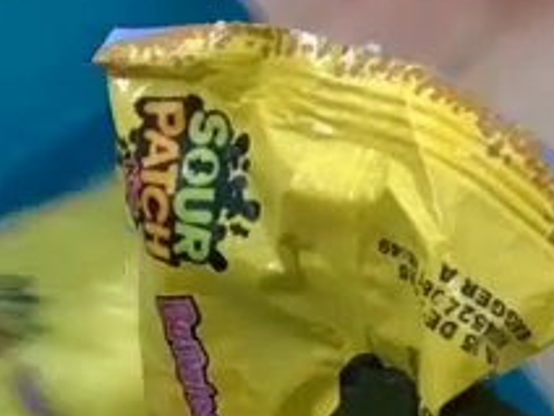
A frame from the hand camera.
[INFO] the yellow packet at [333, 257] range from camera: 10.0 cm
[INFO] the spot at pixel [440, 119] vs the spot at pixel [547, 32] nearer camera: the spot at pixel [440, 119]
[INFO] the spot at pixel [304, 260] z-depth: 10.2 cm
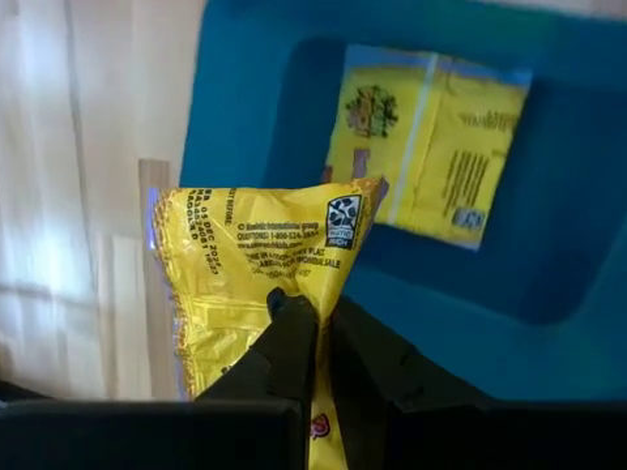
[INFO] the yellow packet at [250, 248] range from camera: 10.6 cm
[INFO] the blue bin at [591, 300] z-depth: 19.9 cm
